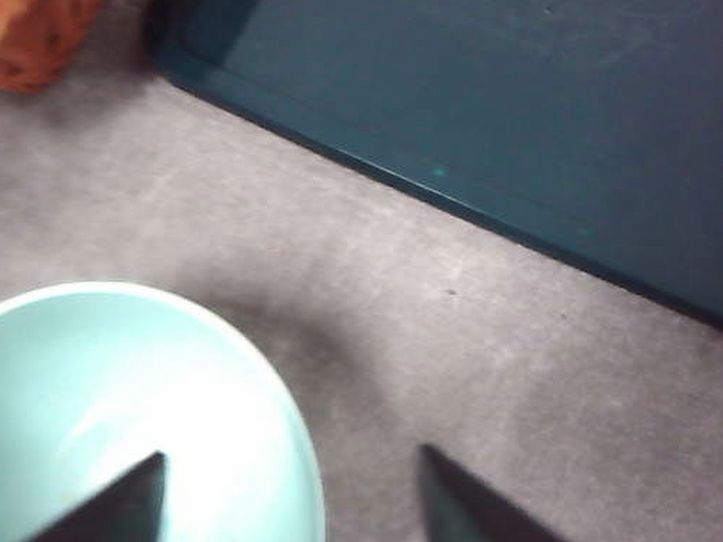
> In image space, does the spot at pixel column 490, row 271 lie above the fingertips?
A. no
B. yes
B
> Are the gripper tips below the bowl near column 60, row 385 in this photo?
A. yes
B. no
A
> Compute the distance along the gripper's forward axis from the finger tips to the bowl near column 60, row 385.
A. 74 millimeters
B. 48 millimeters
A
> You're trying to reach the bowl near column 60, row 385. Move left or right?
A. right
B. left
B
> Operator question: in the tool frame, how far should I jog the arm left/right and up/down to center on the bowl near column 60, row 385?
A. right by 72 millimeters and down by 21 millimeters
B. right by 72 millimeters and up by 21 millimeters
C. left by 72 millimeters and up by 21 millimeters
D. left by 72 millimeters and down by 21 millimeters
D
